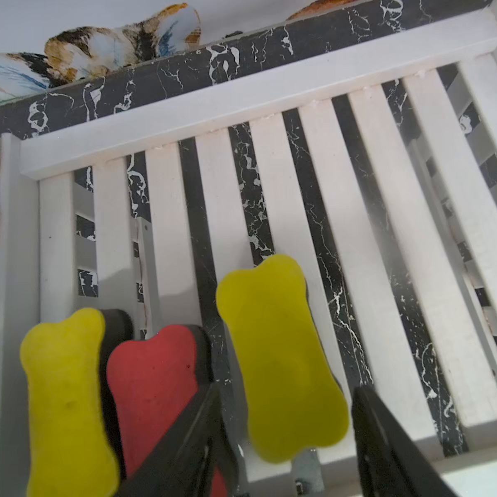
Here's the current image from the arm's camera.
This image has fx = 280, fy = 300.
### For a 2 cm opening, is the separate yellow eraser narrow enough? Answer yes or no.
No

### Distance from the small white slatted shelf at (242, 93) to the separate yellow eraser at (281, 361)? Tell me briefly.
I'd say 13.0 cm.

